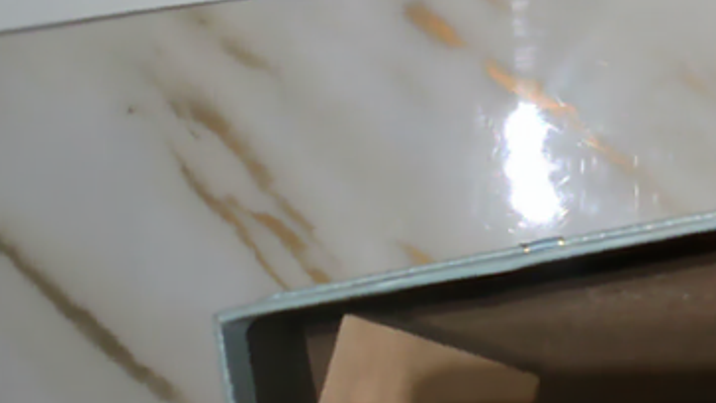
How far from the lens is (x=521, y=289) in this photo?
0.255 m

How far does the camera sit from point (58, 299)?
28.0 cm

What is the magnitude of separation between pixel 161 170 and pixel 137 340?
5.4cm

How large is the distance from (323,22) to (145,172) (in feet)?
0.237

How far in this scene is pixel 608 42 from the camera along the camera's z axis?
0.260 metres

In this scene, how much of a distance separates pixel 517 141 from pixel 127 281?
0.126 m

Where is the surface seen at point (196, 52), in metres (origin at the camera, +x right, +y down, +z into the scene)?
(-0.050, -0.046, 0.279)

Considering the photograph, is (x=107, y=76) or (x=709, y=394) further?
(x=107, y=76)

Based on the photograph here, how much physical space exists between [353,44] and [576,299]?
3.92 inches

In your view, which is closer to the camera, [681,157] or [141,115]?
[681,157]

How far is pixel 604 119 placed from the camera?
258 mm

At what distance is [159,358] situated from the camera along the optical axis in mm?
273

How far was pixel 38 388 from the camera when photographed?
0.278 m

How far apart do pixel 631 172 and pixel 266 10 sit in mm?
119

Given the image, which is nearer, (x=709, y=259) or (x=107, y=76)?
(x=709, y=259)

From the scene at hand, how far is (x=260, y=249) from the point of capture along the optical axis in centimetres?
27.1

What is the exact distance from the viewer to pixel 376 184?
0.877 ft

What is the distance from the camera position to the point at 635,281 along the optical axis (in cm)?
25.0

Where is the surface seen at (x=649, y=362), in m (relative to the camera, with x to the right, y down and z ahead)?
(0.080, 0.045, 0.248)

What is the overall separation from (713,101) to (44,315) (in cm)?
21.0

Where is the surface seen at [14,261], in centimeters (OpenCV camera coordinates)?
(-11.0, 1.9, 28.3)
